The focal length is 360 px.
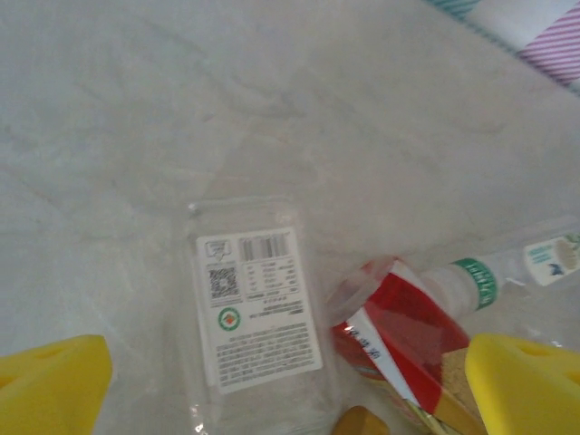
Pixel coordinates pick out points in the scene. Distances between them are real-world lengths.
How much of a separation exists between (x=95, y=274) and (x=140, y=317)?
40 mm

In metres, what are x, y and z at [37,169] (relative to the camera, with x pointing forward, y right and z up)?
(0.235, -0.165, 0.033)

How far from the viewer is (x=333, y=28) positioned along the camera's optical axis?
35.8 cm

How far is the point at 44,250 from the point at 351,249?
8.48 inches

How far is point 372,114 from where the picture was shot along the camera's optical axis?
1.112 feet

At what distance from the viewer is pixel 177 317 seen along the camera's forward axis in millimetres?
234

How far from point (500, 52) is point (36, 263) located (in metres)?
0.528

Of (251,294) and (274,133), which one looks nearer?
(251,294)

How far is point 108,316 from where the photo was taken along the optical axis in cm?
22.2

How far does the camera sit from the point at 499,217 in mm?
349

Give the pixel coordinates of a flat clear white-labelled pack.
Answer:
(256, 313)

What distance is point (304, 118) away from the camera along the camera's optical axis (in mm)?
313

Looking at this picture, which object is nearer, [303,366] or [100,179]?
[303,366]

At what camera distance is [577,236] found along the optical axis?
289 millimetres

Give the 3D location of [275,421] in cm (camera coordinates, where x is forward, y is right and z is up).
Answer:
(21.3, -0.6, -12.2)

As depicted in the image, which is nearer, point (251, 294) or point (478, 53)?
point (251, 294)

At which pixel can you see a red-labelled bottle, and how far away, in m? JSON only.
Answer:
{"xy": [408, 340], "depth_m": 0.208}

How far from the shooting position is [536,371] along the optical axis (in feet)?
0.225

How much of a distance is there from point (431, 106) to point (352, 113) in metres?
0.099
